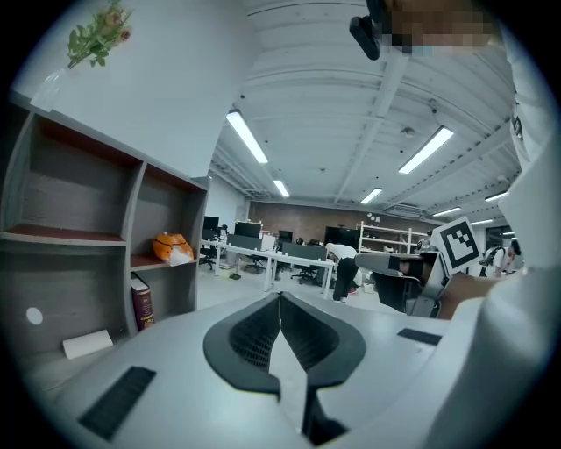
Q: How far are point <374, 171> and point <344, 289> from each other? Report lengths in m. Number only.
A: 2.73
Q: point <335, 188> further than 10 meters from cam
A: nope
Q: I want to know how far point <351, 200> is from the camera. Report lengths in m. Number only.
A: 4.30
